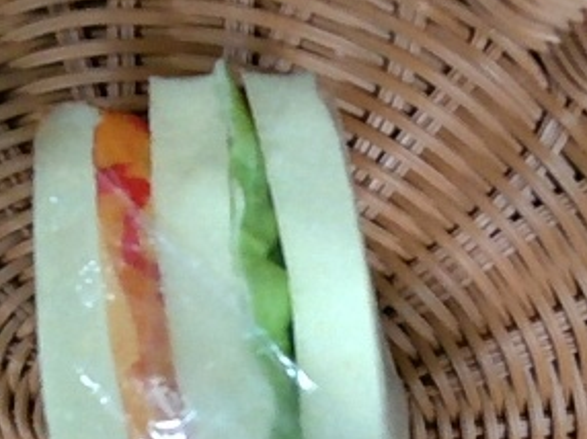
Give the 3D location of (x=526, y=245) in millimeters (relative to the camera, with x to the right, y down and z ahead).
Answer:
(46, 5, 154)

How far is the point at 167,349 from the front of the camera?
0.368ft

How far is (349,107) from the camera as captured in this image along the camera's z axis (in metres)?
0.149

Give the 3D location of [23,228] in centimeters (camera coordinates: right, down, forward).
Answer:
(-5.5, 0.2, 16.8)

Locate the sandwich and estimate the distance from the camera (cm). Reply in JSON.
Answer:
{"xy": [218, 386], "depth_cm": 11.1}

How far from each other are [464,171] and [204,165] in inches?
2.17

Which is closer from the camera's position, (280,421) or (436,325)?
(280,421)

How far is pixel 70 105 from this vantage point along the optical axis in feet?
0.442

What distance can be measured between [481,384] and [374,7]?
0.082 meters

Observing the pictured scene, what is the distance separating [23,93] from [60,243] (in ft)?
0.164

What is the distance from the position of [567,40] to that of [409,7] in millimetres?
28

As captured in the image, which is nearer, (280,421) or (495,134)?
(280,421)

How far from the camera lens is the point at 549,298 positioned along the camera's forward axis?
0.159 meters

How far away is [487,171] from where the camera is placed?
0.490 ft

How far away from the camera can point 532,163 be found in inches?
5.86

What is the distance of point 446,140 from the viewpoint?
14.8 cm

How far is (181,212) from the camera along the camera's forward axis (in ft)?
0.383
